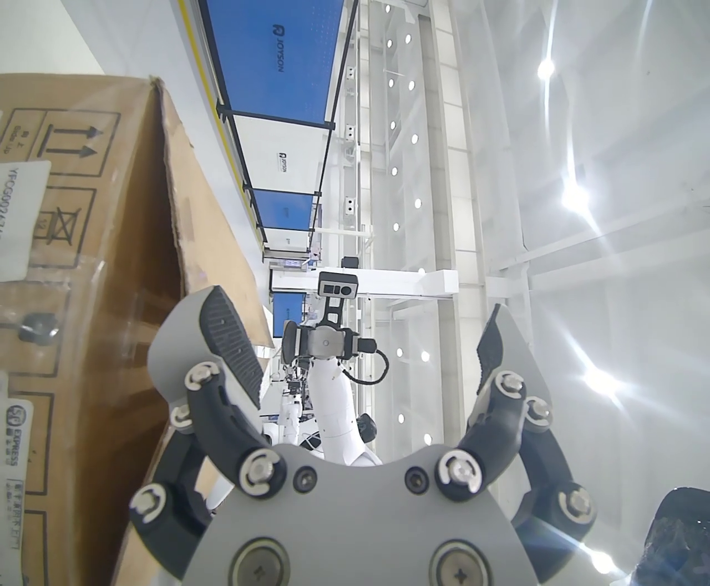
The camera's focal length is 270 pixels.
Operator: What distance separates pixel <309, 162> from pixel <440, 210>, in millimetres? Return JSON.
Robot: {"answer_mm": 3286}
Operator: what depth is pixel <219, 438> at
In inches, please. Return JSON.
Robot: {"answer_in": 2.6}
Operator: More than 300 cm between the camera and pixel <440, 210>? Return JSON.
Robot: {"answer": true}
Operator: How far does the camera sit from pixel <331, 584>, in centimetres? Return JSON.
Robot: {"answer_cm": 4.3}
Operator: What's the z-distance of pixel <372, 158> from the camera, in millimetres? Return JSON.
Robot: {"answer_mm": 6887}
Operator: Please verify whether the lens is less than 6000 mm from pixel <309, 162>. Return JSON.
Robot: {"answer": true}
